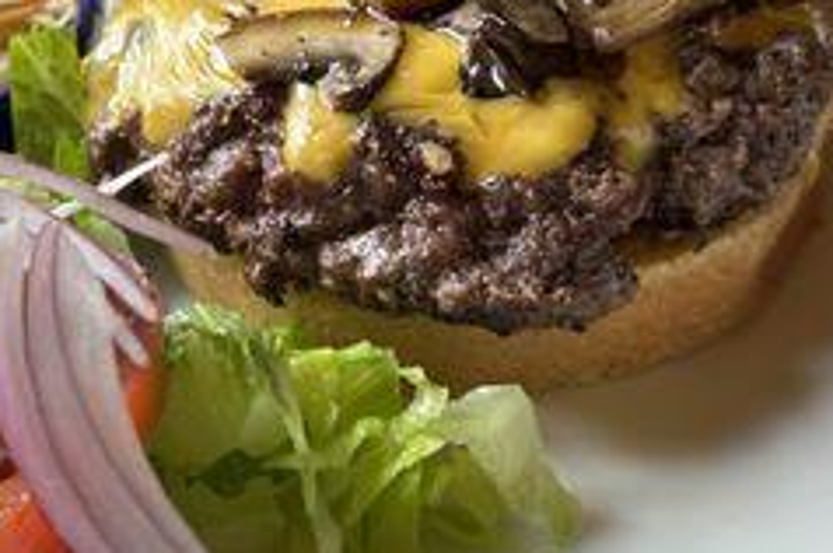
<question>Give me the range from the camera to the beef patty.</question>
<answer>Roughly 17 inches</answer>
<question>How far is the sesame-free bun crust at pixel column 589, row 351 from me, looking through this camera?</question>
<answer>Roughly 17 inches</answer>
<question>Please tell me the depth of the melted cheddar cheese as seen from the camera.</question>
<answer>Roughly 17 inches</answer>
